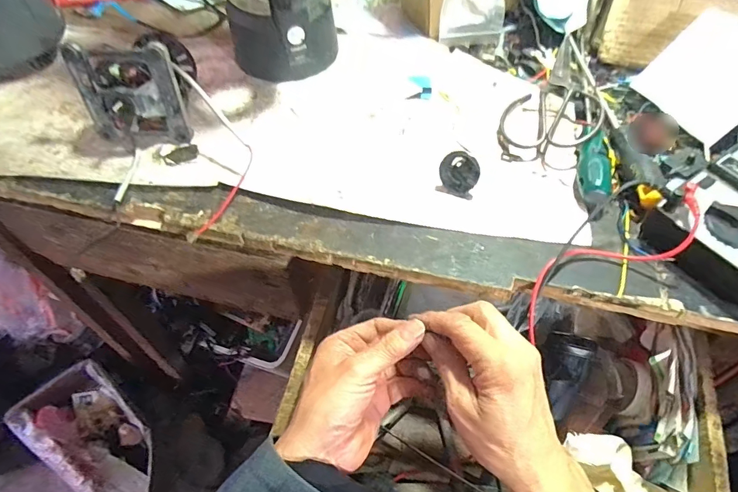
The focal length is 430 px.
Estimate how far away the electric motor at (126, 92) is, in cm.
44.4
